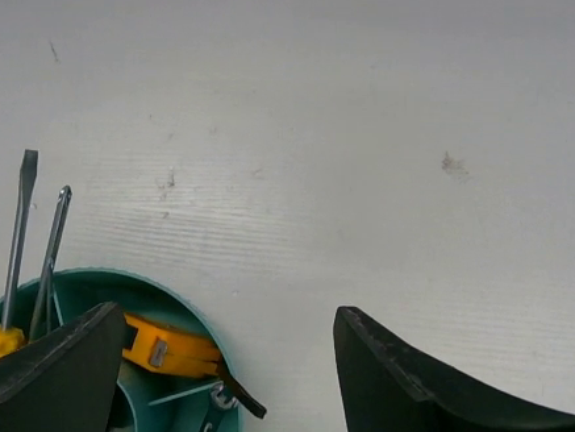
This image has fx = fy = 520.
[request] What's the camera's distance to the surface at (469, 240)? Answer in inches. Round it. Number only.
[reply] 14
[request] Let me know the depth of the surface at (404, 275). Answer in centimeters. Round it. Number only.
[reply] 35
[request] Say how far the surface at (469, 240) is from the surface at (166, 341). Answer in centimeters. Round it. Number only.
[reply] 22
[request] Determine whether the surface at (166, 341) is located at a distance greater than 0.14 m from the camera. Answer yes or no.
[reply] yes
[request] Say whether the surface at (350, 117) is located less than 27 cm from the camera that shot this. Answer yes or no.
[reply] no
